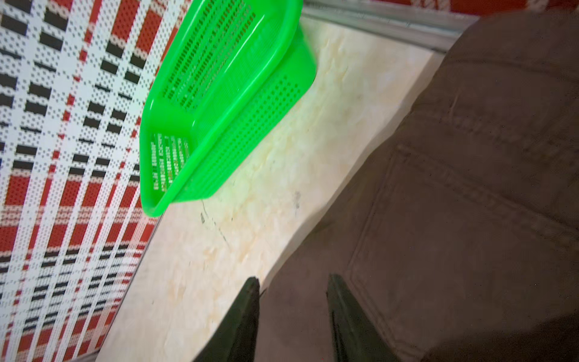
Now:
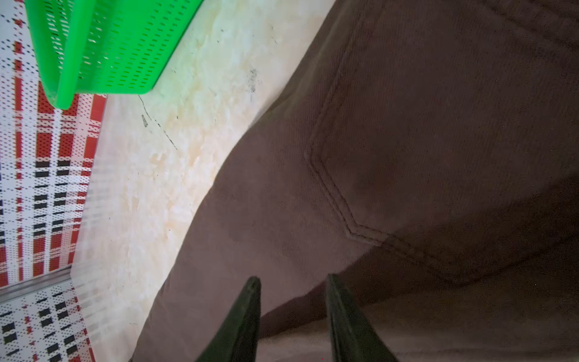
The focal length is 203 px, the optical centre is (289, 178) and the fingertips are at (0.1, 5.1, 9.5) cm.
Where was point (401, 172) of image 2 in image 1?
[425, 295]
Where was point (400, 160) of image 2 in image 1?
[422, 284]
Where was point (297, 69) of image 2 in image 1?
[334, 200]
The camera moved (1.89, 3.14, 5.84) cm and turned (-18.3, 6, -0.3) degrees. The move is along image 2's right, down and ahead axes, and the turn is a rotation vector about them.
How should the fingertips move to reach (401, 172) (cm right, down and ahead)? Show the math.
In image 1: (425, 295)
Lens distortion: small, but non-square pixels can throw off triangulation
Depth by eye ≈ 11.7 cm
Right of the camera = (x − centre x) × depth / focal length = (401 − 289) × 11.7 / 203 = 6.5 cm
Down from the camera = (y − centre y) × depth / focal length = (172 − 178) × 11.7 / 203 = -0.3 cm
From the fingertips = (right, down, depth) − fingertips = (6.5, -0.3, 11.7) − (0.1, 5.1, 9.5) = (6.4, -5.4, 2.2) cm
Is that point where the fingertips would close? no
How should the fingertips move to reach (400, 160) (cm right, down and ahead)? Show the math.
In image 1: (422, 284)
Lens distortion: small, but non-square pixels can throw off triangulation
Depth by eye ≈ 11.6 cm
Right of the camera = (x − centre x) × depth / focal length = (400 − 289) × 11.6 / 203 = 6.3 cm
Down from the camera = (y − centre y) × depth / focal length = (160 − 178) × 11.6 / 203 = -1.0 cm
From the fingertips = (right, down, depth) − fingertips = (6.3, -1.0, 11.6) − (0.1, 5.1, 9.5) = (6.2, -6.1, 2.1) cm
Is that point where the fingertips would close? no
